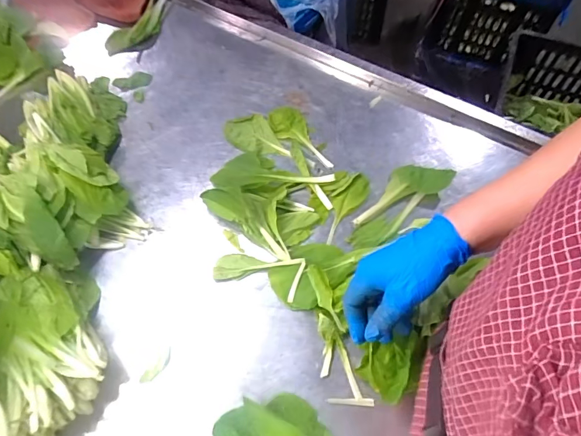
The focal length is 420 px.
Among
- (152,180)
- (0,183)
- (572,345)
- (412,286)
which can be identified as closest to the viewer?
(572,345)

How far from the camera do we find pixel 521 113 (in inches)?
42.21

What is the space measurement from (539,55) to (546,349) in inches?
41.12

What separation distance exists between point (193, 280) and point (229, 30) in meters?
0.411

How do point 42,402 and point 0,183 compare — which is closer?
point 42,402

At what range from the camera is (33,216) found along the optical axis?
476 mm

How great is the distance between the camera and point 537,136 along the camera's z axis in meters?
0.588

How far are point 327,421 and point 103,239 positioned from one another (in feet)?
1.154

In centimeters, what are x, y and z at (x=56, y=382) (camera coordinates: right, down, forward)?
(-23.2, 16.3, 41.6)

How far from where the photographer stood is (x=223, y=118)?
2.048 feet

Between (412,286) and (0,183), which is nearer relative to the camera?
(412,286)

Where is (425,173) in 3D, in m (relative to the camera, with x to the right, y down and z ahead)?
(0.183, -0.061, 0.570)

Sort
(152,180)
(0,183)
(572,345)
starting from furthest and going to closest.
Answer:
(152,180) > (0,183) > (572,345)

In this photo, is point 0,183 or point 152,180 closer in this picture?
point 0,183

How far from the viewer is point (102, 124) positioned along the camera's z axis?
1.938ft

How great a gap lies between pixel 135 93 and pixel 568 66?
39.19 inches

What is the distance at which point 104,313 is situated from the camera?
1.711ft

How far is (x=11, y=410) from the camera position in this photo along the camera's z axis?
15.32 inches

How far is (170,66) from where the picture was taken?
2.118 ft

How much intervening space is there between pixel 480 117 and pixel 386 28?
1.163 m

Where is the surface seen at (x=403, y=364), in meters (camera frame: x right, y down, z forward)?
(0.123, 0.160, 0.457)

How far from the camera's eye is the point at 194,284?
1.782 feet

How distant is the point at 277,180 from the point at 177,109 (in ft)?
0.643
